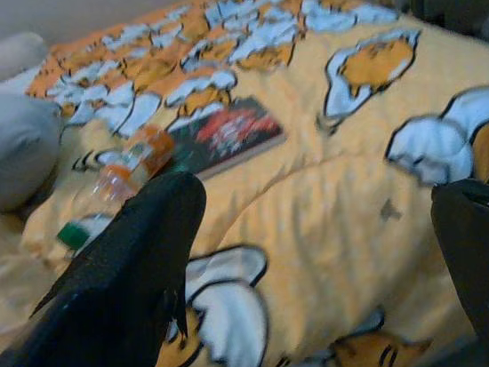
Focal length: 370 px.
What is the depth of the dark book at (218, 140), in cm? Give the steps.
Real size ~ 16.4 cm
Opposite edges: (167, 166), (270, 115)
Size in pixels = sqrt((270 - 167)**2 + (166 - 115)**2) = 115 px
Distance from the camera = focal length * real size / size in pixels = 370 * 16.4 / 115 = 52.8 cm
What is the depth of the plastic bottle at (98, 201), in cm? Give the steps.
Real size ~ 17.9 cm
Opposite edges: (60, 242), (164, 132)
Size in pixels = sqrt((164 - 60)**2 + (242 - 132)**2) = 151 px
Distance from the camera = focal length * real size / size in pixels = 370 * 17.9 / 151 = 43.9 cm
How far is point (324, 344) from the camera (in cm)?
41.4
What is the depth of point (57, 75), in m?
1.059
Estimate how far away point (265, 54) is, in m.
0.740
